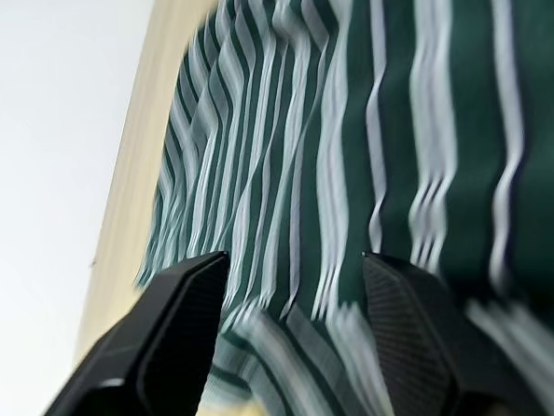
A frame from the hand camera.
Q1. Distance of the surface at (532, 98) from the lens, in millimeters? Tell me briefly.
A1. The surface at (532, 98) sits 79 millimeters from the camera.

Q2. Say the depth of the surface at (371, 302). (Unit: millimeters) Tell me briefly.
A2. Measured from the camera, the surface at (371, 302) is 83 millimeters away.

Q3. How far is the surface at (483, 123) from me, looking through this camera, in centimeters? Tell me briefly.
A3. Along the camera's viewing axis, the surface at (483, 123) is 8.7 centimeters out.

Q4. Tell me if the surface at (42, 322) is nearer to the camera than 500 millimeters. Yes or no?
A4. No.

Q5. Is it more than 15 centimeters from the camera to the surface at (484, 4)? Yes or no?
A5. No.

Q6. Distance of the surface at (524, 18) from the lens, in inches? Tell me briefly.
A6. In camera coordinates, the surface at (524, 18) has a depth of 3.3 inches.

